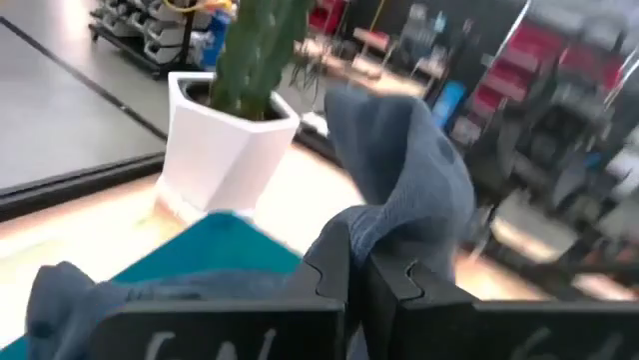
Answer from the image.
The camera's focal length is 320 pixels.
- the point at (277, 47) z-depth (m): 0.31
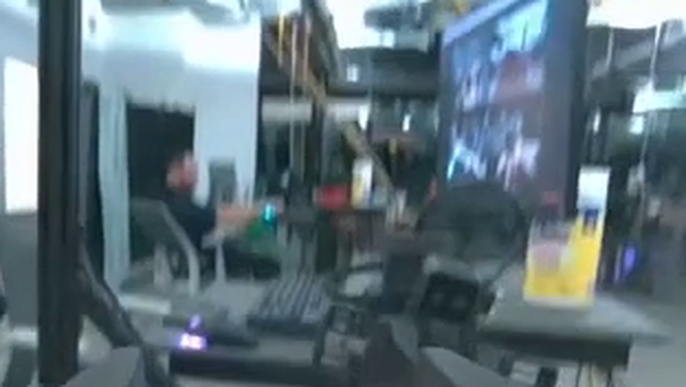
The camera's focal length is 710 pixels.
- the point at (240, 308) z-depth (m): 1.29
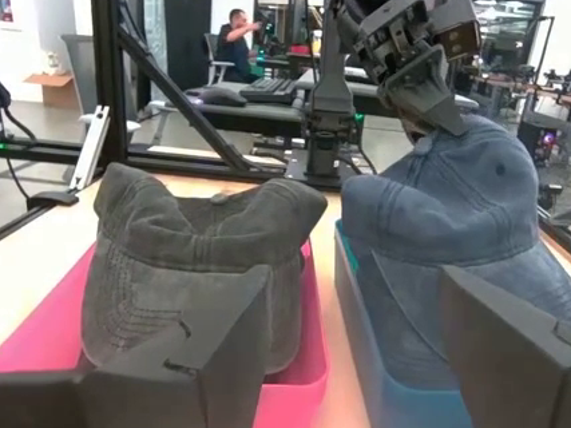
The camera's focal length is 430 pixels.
- the point at (112, 87) z-depth (m): 0.74
